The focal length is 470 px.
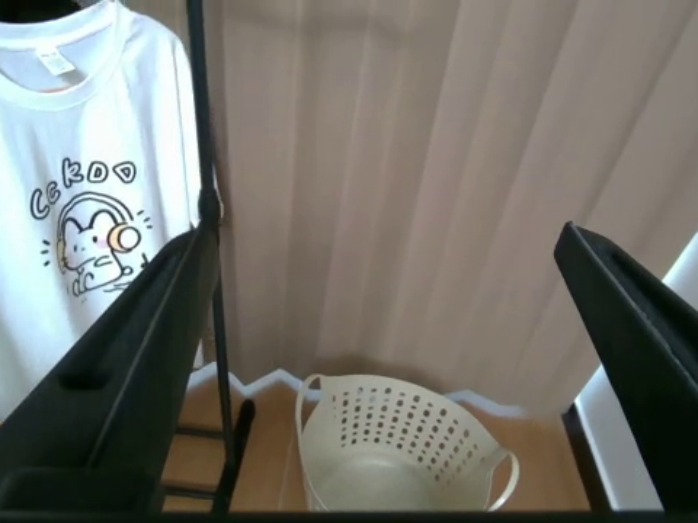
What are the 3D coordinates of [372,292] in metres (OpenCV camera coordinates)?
(0.059, 0.079, 1.173)

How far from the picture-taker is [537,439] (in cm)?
143.5

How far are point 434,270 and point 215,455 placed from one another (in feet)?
2.411

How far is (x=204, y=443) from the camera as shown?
123.3 cm

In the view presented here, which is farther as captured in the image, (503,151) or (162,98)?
(503,151)

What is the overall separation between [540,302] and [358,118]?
661 millimetres

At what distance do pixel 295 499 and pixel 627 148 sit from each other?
1.071 meters

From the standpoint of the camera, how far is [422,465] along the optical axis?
47.89 inches

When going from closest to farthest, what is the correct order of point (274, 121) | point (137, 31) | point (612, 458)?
point (137, 31) → point (274, 121) → point (612, 458)

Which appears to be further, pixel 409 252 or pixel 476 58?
pixel 409 252

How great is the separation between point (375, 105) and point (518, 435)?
3.657 feet

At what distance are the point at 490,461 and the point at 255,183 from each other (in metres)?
0.769

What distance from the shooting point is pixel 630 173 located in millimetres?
927

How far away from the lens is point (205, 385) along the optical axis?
53.39 inches

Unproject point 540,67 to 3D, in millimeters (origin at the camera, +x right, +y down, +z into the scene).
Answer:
(330, -335, 803)

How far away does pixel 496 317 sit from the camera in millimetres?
1214

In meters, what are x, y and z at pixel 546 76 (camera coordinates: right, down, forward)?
(0.345, -0.325, 0.813)

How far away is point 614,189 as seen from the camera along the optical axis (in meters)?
0.950

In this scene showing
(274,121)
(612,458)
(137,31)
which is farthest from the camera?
(612,458)

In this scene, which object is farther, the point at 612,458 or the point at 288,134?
the point at 612,458

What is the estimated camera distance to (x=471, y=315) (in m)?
1.215

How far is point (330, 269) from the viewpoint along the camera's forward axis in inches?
44.37

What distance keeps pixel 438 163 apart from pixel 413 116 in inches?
4.37
